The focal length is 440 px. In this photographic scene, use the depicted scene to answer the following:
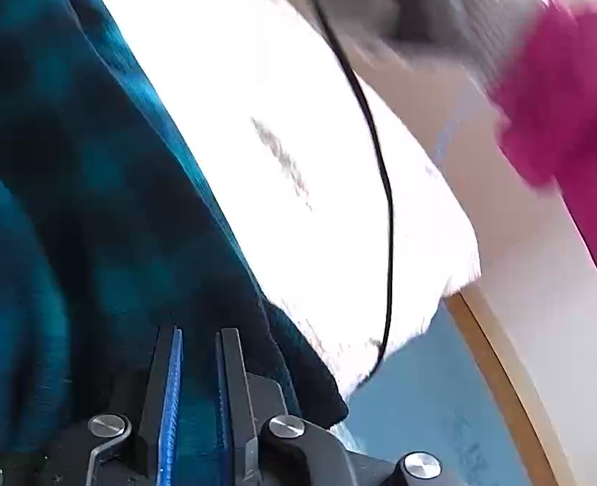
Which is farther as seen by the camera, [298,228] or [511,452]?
[511,452]

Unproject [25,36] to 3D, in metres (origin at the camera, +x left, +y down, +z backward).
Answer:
(0.135, -0.108, -0.178)

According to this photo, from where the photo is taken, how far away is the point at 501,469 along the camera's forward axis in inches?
33.11

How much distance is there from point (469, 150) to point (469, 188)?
90 mm

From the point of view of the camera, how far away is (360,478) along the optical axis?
73mm

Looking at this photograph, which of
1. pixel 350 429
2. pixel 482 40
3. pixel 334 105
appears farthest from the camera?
pixel 350 429

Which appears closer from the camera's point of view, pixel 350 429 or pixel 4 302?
pixel 4 302

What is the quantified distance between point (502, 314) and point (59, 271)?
3.620ft

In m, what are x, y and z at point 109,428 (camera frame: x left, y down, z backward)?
(0.033, 0.034, -0.070)

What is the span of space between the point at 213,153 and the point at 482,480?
879 mm

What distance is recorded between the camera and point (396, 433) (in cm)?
69.1

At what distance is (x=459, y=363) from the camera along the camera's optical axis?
91.7cm

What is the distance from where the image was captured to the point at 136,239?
0.566 feet

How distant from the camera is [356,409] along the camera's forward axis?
2.163ft

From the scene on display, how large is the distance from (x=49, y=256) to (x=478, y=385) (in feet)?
3.238

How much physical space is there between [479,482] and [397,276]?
2.334 ft

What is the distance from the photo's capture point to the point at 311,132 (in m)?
0.364

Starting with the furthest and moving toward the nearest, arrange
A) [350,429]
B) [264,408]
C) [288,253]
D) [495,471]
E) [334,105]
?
[495,471]
[350,429]
[334,105]
[288,253]
[264,408]

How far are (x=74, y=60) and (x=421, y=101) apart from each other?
94.7cm

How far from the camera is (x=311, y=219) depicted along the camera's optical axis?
0.296 m

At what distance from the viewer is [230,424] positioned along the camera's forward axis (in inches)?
3.17

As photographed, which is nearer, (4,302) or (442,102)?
(4,302)

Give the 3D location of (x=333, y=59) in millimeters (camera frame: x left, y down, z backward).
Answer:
(-52, -224, -516)
